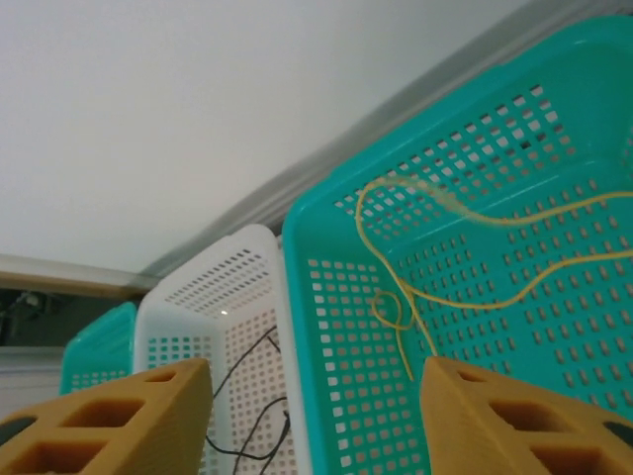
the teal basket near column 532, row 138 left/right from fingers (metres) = right 0.147
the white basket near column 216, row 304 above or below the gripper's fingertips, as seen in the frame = above
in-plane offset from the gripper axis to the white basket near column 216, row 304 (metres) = left 0.128 / down 0.225
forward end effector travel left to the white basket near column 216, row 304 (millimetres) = 327
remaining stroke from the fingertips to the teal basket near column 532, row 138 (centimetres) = 20.0
